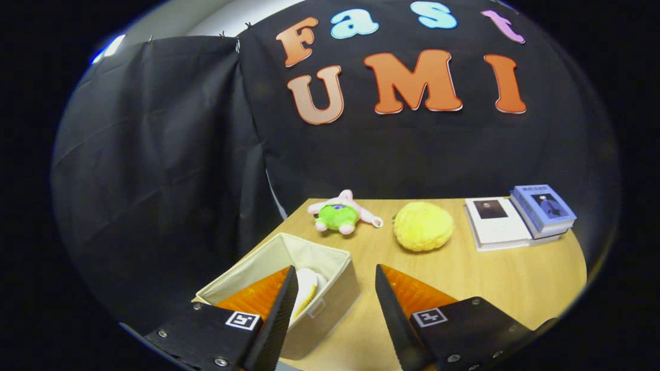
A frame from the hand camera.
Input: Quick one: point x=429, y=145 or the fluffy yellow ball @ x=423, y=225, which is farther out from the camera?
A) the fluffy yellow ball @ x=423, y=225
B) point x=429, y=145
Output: B
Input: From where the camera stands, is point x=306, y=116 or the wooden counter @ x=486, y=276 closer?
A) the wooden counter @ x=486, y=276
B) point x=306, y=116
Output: A
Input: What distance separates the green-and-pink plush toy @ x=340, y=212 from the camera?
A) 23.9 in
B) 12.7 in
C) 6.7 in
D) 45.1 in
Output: A
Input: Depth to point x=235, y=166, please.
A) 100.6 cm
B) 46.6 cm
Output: A
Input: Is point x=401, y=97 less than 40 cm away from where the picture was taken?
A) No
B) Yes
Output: A
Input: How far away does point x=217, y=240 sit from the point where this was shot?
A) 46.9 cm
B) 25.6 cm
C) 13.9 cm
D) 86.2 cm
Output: D
